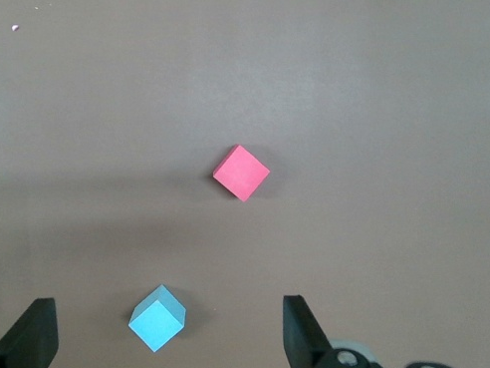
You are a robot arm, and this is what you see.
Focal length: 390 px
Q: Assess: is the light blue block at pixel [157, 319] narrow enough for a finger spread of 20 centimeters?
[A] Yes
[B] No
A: A
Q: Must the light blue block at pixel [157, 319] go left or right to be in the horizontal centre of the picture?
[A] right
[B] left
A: A
